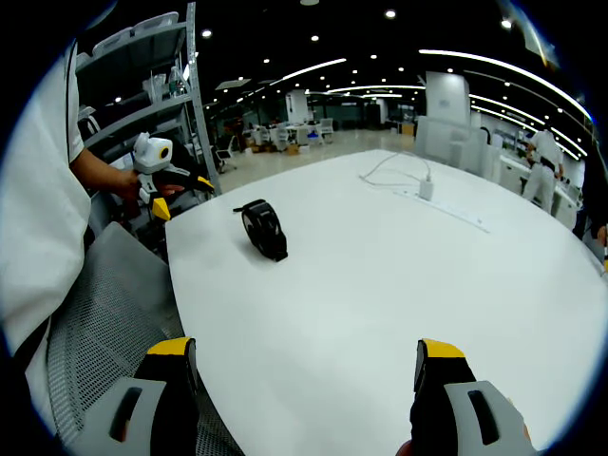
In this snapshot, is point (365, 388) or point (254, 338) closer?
point (365, 388)

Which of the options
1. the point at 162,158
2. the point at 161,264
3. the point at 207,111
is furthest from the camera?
the point at 207,111

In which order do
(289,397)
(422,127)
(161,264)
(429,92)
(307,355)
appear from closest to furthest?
1. (289,397)
2. (307,355)
3. (161,264)
4. (422,127)
5. (429,92)

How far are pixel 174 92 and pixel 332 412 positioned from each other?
133.3 cm

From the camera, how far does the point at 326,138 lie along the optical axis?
14.872ft

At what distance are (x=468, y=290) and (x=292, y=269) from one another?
277 mm

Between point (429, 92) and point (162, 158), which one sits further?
point (429, 92)

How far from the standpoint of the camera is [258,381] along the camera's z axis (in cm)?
16.8

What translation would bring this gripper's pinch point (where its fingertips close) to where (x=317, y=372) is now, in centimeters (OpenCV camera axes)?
(0.8, 7.2, 4.8)

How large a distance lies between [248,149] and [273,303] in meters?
5.312

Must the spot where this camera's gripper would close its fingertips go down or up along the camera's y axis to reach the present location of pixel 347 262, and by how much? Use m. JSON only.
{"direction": "up", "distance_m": 0.030}

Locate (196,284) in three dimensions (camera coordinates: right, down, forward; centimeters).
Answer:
(-18.0, 7.0, 28.9)

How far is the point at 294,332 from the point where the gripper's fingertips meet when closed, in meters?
0.102

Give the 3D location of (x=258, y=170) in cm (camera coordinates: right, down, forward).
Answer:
(-81.1, -121.6, 323.1)

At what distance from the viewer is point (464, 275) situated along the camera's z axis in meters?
0.247

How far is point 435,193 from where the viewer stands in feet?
1.597

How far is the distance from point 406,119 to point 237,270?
19.911 ft

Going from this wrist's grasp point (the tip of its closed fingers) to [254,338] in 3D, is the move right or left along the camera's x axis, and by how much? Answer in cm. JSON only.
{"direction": "left", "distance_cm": 6.5}

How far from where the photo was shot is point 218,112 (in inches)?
170.26

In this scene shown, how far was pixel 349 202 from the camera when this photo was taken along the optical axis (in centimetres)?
46.4

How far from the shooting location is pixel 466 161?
0.765m

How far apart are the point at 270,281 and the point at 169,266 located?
0.225 metres

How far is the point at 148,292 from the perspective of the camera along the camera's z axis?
25.2 centimetres

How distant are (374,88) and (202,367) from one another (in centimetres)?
657.7

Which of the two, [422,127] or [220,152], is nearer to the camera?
[422,127]

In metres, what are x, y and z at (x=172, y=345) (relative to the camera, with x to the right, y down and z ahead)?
(-0.073, 0.057, 0.081)

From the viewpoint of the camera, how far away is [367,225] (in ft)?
1.247
